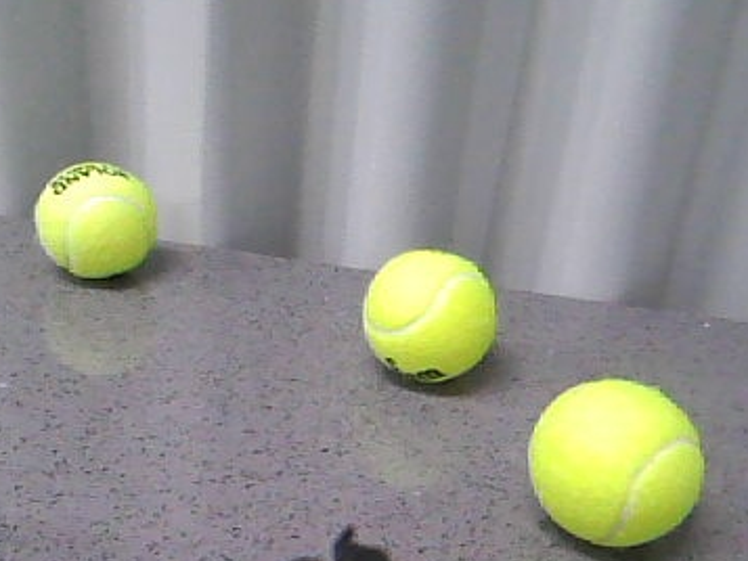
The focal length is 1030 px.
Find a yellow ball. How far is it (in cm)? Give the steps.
Position in the image: (614, 451)
Edges: (529, 463), (702, 463)
Apparent size = 702 − 529 = 173 px
True size ≈ 6.5 cm
Distance = focal length × true size ÷ apparent size = 1030 × 6.5 ÷ 173 = 38.7 cm
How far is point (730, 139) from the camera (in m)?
0.614
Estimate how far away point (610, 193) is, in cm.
61.6
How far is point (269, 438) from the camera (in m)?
0.474
